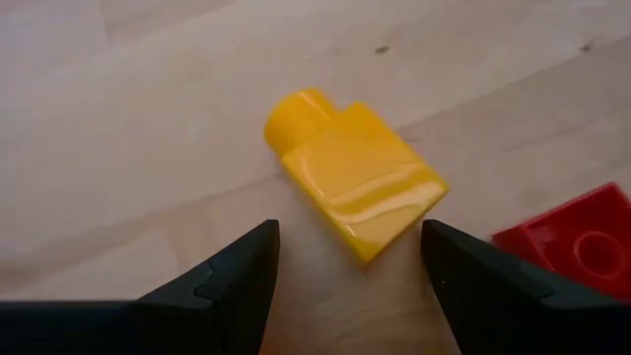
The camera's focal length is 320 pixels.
With respect to the red brick located at (571, 237), is the yellow brick located at (356, 182) on the right or the left as seen in the photo?

left

In the displayed image, does the yellow brick located at (356, 182) lie down or up relative to the red brick located at (571, 237)?

up

